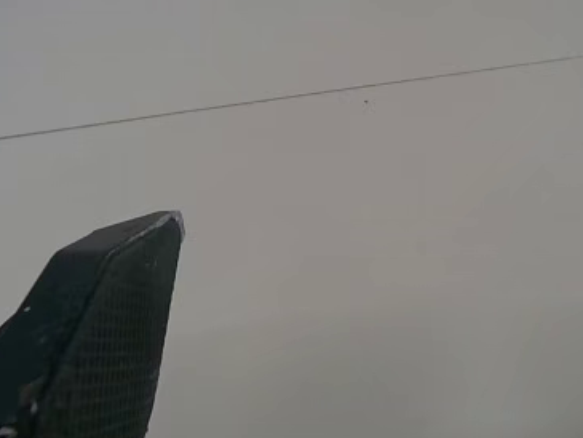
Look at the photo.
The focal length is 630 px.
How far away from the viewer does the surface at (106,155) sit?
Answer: As far as I can tell, the surface at (106,155) is 24.3 cm from the camera.
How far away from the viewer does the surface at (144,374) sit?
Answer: As far as I can tell, the surface at (144,374) is 8.5 cm from the camera.
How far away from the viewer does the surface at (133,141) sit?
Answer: As far as I can tell, the surface at (133,141) is 24.5 cm from the camera.
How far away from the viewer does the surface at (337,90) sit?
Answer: As far as I can tell, the surface at (337,90) is 24.2 cm from the camera.
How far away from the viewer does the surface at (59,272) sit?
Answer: As far as I can tell, the surface at (59,272) is 7.5 cm from the camera.
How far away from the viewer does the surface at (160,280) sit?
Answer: As far as I can tell, the surface at (160,280) is 9.3 cm from the camera.
